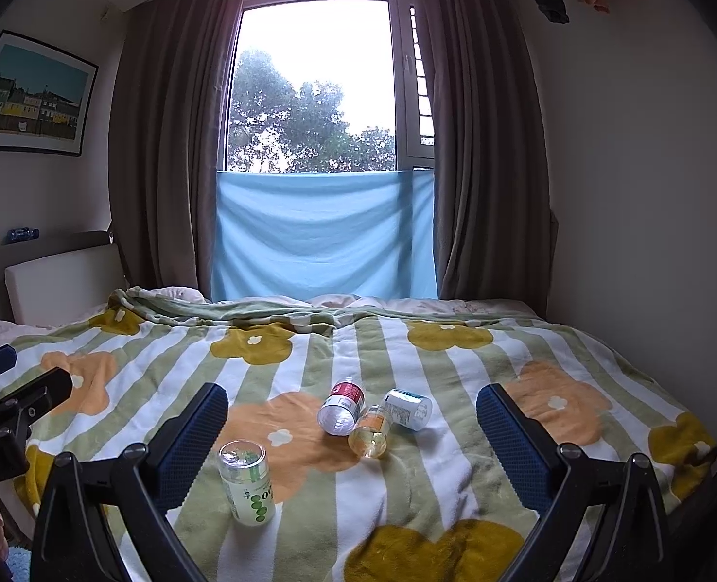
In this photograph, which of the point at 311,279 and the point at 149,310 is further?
the point at 311,279

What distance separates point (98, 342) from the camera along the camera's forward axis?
619mm

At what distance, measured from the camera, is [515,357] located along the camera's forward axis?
626mm

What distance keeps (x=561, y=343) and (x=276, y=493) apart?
72.8 centimetres

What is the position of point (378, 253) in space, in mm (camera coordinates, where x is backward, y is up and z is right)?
(-1382, 175, 95)

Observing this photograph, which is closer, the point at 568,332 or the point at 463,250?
the point at 568,332

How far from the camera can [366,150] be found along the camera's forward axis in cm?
130.2

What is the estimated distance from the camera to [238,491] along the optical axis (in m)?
0.264

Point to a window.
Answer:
(311, 87)

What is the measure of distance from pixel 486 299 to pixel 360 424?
0.998 meters

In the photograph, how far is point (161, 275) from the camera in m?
1.135

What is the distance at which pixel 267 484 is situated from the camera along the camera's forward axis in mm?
288

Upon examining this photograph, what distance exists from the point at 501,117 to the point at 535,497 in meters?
1.303

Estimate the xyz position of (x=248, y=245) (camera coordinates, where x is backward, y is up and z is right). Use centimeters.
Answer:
(-129.0, 21.0, -50.0)

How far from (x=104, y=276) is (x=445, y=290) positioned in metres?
1.521

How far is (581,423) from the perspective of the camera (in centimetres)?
40.6

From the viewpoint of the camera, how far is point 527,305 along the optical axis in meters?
1.097

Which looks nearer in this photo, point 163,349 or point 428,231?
point 163,349
